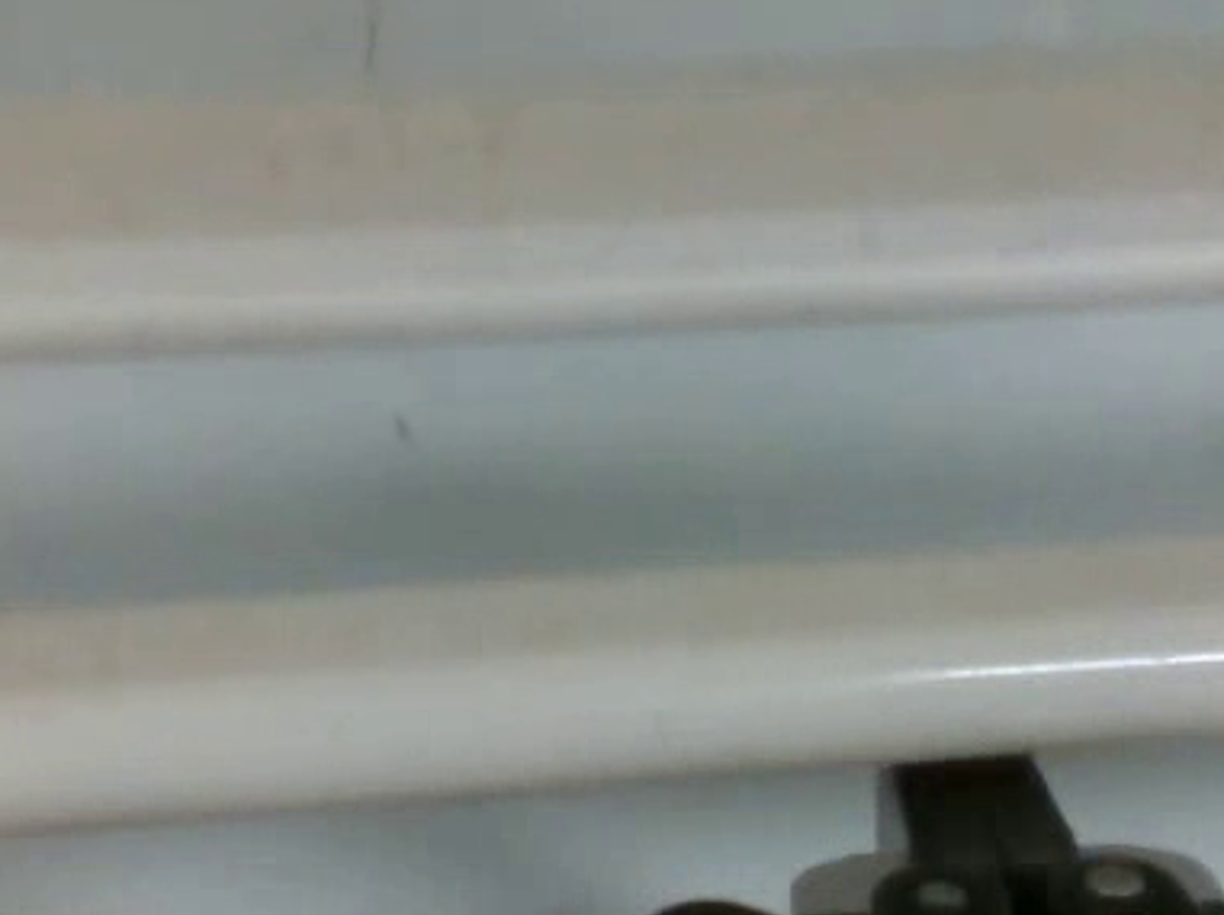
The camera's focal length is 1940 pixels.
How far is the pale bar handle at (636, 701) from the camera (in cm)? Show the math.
True size ≈ 1.7 cm
Opposite edges: (627, 576), (642, 774)
Size in pixels = √((642 - 627)² + (774 - 576)²) = 199 px
Distance = focal length × true size / size in pixels = 1940 × 1.7 / 199 = 16.6 cm
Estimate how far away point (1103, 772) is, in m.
0.294
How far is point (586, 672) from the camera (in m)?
0.161
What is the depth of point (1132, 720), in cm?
16.8
